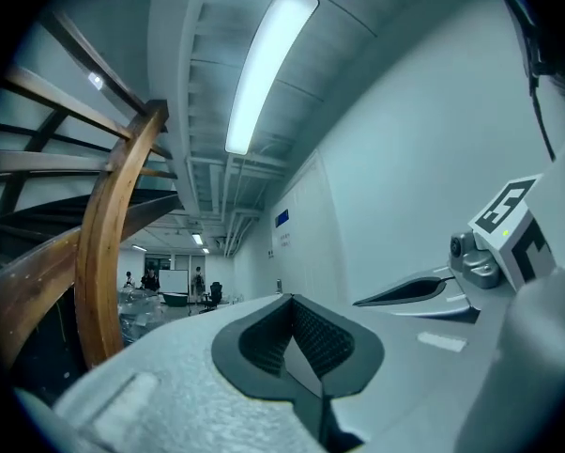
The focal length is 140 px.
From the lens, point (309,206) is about 108.5cm away.
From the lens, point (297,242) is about 119.2cm away.
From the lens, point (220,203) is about 221.1cm away.
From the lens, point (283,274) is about 137.1cm away.
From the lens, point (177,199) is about 177.5cm away.
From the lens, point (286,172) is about 153.4cm away.
